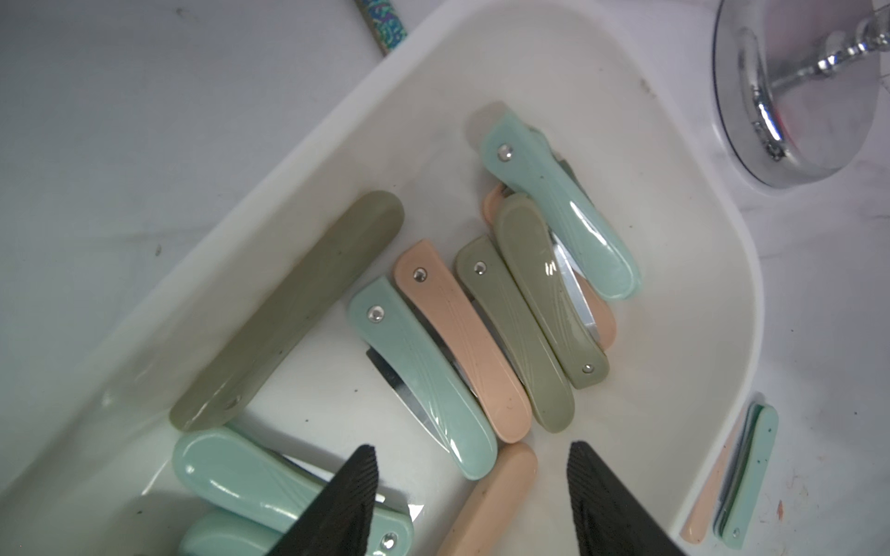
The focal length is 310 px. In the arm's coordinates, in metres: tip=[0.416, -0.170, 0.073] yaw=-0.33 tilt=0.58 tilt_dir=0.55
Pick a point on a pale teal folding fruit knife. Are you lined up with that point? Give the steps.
Pale teal folding fruit knife: pixel (517, 157)
Spot straight below the gripper: (423, 402)
Offset right in the picture ≈ 0.038 m
Offset up in the picture ≈ 0.096 m
Picture right, in the arm's axes = (cos(yaw), sin(yaw)) = (cos(-0.33), sin(-0.33)) = (0.946, -0.324)
Picture up, in the arm's axes = (-sin(yaw), cos(yaw)) = (0.324, 0.946)
Move = offset right × picture right + offset up × picture up = 0.038 × (0.946, -0.324) + 0.096 × (0.324, 0.946) = (0.067, 0.079) m
Goal = tip + move = (0.416, -0.170) + (0.067, 0.079) = (0.483, -0.091) m
Distance to move = √(0.067² + 0.079²) = 0.104 m
Lined up (within 0.02 m)? 0.104 ≥ 0.02, so no
